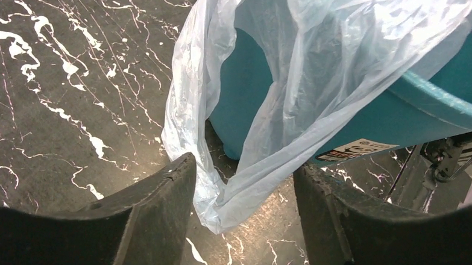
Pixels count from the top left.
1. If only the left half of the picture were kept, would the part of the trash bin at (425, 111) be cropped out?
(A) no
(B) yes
(B) yes
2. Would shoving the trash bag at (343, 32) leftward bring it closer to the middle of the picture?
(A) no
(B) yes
(B) yes
